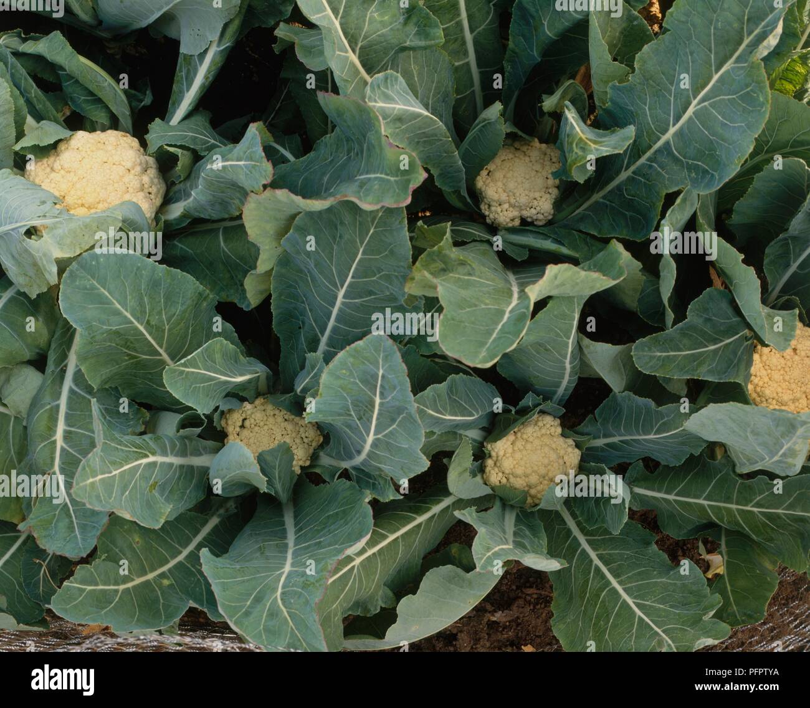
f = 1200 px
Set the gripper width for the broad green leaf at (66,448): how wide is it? 13 centimetres
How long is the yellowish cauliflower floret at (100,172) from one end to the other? 16 centimetres
